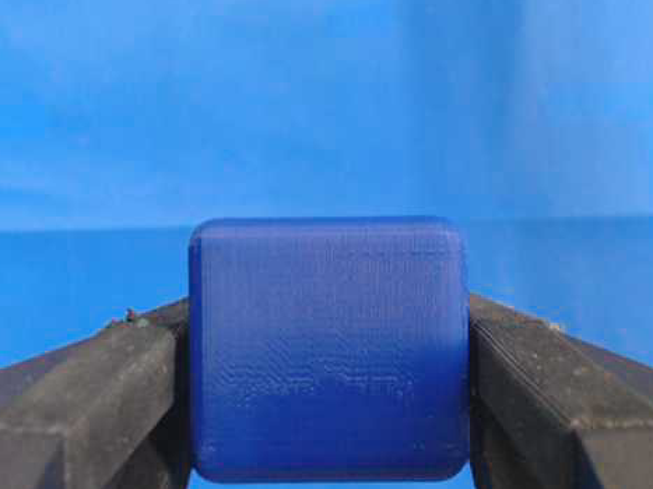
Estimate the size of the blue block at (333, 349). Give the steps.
Actual size ≈ 4.2 cm
Endpoints: (190, 349), (467, 349)
Size in the image = 467 - 190 = 277 px
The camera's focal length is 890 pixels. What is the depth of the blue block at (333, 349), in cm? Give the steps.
Depth = focal length · actual size / size in the image = 890 · 4.2 / 277 = 13.5 cm
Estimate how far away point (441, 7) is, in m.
0.403
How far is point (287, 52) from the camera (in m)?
0.399
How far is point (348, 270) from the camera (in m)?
0.136
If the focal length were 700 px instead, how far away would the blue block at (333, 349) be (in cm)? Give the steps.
Depth = focal length · actual size / size in the image = 700 · 4.2 / 277 = 10.6 cm
